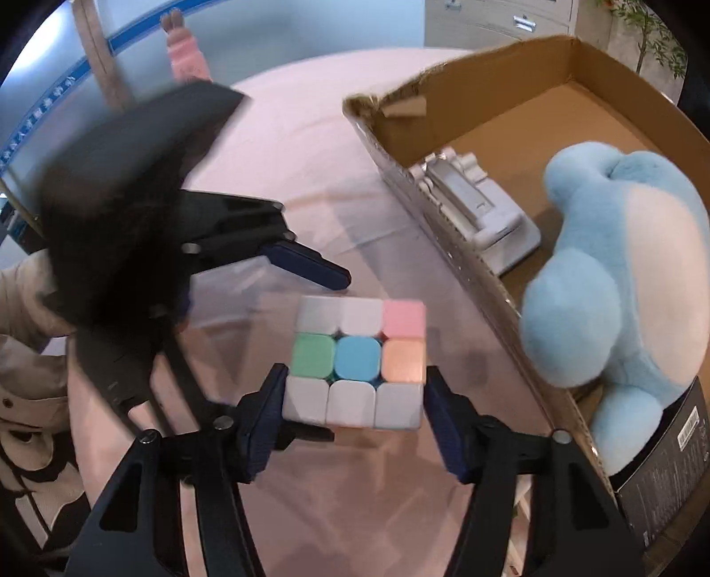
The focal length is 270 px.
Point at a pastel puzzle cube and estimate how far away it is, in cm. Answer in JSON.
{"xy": [357, 361], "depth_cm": 11.1}
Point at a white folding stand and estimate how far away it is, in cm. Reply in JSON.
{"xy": [475, 213], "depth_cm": 16.0}
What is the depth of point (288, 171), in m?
0.241
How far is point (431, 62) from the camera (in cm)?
41.1
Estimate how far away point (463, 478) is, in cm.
6.1
